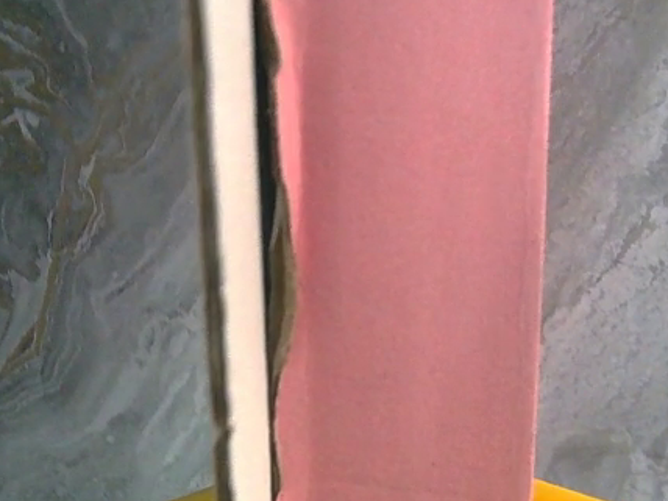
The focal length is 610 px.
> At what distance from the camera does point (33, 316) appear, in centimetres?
19.5 centimetres
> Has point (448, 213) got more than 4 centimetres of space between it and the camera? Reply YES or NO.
YES
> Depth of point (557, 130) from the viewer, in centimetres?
18.8 centimetres
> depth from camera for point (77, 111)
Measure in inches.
7.4 inches
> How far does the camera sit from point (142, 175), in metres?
0.190 metres
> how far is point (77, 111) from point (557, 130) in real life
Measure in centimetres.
14.6 centimetres
